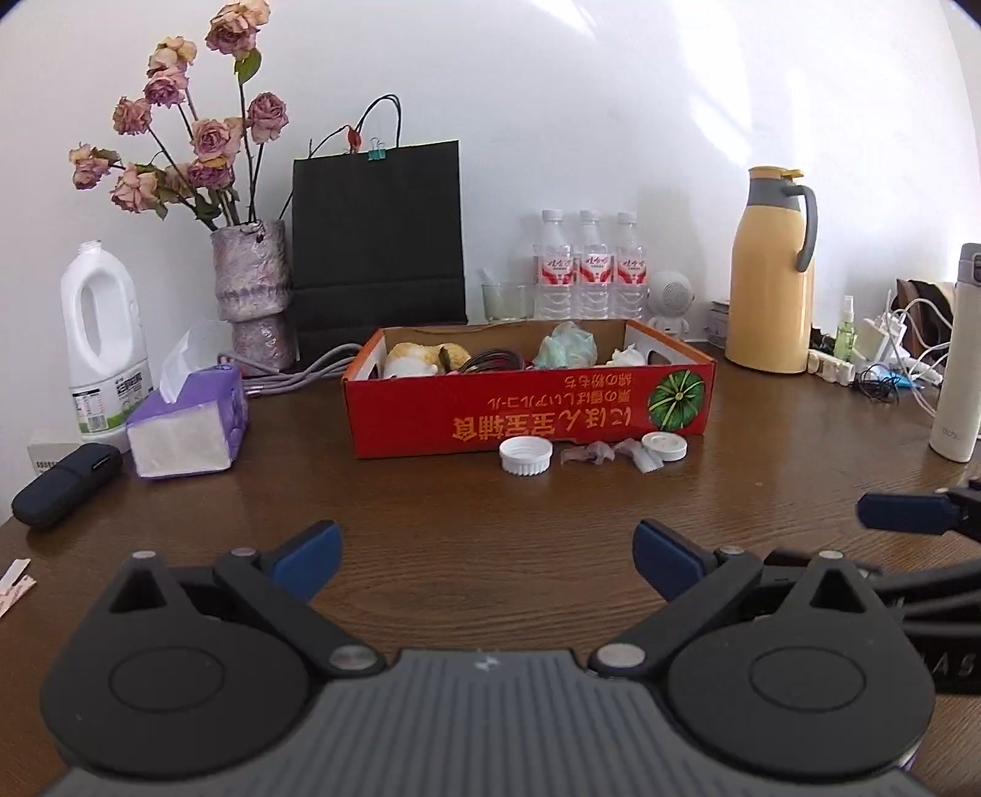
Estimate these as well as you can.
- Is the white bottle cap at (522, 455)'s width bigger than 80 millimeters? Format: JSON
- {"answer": false}
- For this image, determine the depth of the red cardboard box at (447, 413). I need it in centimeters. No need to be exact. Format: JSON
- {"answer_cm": 37}
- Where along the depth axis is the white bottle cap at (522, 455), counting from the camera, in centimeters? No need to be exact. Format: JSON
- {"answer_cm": 35}
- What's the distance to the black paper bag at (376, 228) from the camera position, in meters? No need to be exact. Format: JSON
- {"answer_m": 0.60}
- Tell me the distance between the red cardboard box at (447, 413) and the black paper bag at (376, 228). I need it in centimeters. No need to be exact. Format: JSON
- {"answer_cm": 37}
